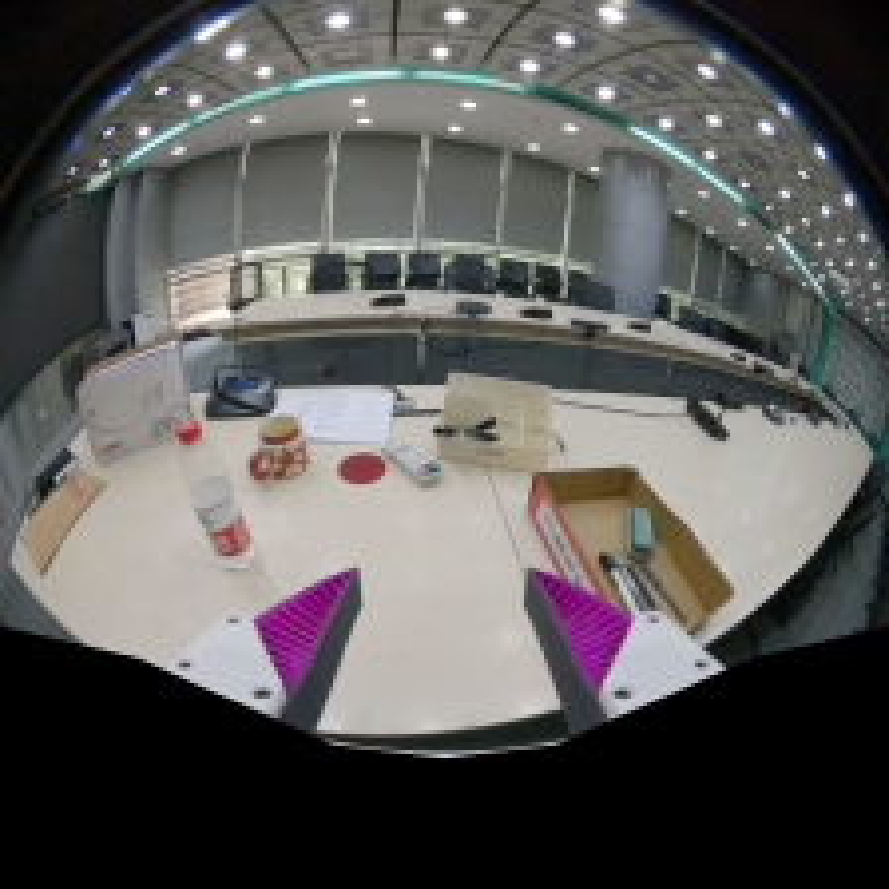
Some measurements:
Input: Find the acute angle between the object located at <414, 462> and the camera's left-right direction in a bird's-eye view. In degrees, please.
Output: 47
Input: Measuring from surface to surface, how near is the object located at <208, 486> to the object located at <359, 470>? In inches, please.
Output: 8.8
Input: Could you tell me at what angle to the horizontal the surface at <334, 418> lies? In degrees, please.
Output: 3
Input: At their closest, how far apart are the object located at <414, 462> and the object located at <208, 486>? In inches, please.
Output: 11.5
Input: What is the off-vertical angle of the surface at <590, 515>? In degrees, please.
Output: 90
